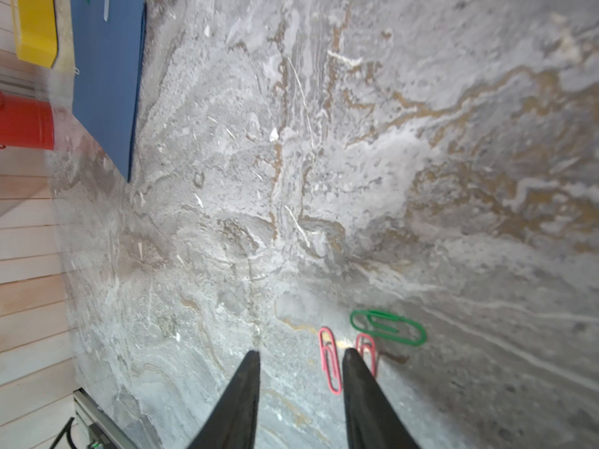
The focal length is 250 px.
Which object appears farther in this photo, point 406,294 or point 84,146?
point 84,146

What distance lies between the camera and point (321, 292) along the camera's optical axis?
0.121 m

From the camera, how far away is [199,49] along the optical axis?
6.25 inches

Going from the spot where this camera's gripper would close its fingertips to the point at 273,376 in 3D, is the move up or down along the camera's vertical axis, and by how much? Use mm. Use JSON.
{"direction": "down", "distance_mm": 32}

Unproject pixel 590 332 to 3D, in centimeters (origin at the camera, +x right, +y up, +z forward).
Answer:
(7.8, -2.7, 6.6)

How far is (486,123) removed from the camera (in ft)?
0.250

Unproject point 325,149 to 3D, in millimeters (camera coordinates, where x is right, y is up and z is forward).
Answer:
(11, 32, 113)

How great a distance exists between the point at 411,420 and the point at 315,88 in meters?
0.134

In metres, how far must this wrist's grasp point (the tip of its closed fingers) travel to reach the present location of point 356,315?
0.029

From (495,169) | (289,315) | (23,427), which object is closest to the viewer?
(495,169)

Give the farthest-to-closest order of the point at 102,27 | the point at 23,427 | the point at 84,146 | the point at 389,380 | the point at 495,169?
the point at 23,427 → the point at 84,146 → the point at 102,27 → the point at 389,380 → the point at 495,169

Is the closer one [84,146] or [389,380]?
[389,380]

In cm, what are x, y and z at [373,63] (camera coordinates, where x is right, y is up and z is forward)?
(2.8, 5.8, 9.6)

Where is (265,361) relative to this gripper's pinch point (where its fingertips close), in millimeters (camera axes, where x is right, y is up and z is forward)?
(-22, -26, 53)

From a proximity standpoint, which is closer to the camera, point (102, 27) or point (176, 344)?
point (176, 344)

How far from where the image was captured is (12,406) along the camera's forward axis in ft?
1.625

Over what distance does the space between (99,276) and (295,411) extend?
13.13 inches

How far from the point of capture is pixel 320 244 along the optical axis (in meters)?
0.119

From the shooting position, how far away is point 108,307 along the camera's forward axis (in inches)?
12.99

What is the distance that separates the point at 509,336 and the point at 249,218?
0.122 metres

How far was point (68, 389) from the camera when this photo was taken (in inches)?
21.40

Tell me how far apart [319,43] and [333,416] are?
6.33 inches

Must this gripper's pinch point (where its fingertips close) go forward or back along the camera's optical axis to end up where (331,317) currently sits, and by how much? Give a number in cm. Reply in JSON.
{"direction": "forward", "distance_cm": 2.2}

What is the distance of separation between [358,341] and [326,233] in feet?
0.150

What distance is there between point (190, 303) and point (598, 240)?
0.218 meters

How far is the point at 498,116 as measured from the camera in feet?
0.244

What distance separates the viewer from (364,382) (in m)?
0.075
